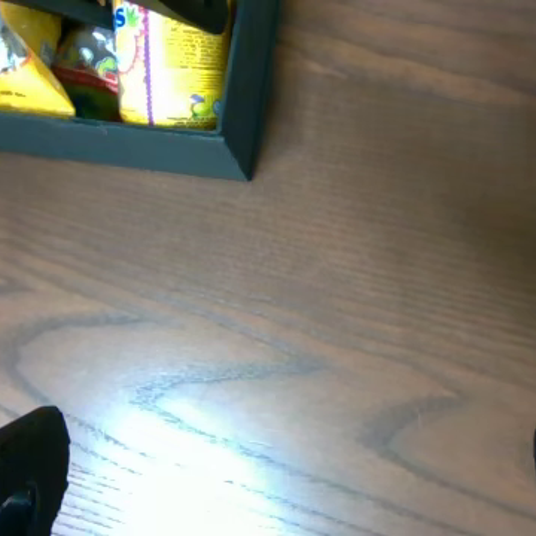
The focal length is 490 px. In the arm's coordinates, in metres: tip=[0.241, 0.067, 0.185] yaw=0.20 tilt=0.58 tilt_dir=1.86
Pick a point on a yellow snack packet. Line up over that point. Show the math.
Yellow snack packet: pixel (171, 57)
Going straight down, the gripper lands at: (315, 374)
Offset right in the image ≈ -0.064 m
Offset up in the image ≈ 0.151 m
Image right, in the arm's axes = (cos(yaw), sin(yaw)) = (cos(0.20), sin(0.20)) = (0.980, 0.199)
Image up, in the arm's axes = (-sin(yaw), cos(yaw)) = (-0.199, 0.980)
Move = offset right × image right + offset up × image up = -0.064 × (0.980, 0.199) + 0.151 × (-0.199, 0.980) = (-0.093, 0.135) m
Goal = tip + move = (0.241, 0.067) + (-0.093, 0.135) = (0.148, 0.202) m
Distance to move = √((-0.093)² + 0.135²) = 0.164 m
Lined up to begin with (within 0.02 m)? 0.164 ≥ 0.02, so no
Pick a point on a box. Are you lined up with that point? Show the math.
Box: pixel (207, 154)
Going straight down, the gripper lands at: (315, 374)
Offset right in the image ≈ -0.055 m
Offset up in the image ≈ 0.116 m
Image right, in the arm's axes = (cos(yaw), sin(yaw)) = (cos(0.20), sin(0.20)) = (0.980, 0.199)
Image up, in the arm's axes = (-sin(yaw), cos(yaw)) = (-0.199, 0.980)
Move = offset right × image right + offset up × image up = -0.055 × (0.980, 0.199) + 0.116 × (-0.199, 0.980) = (-0.077, 0.103) m
Goal = tip + move = (0.241, 0.067) + (-0.077, 0.103) = (0.164, 0.170) m
Distance to move = √((-0.077)² + 0.103²) = 0.129 m
Lined up (within 0.02 m)? 0.129 ≥ 0.02, so no
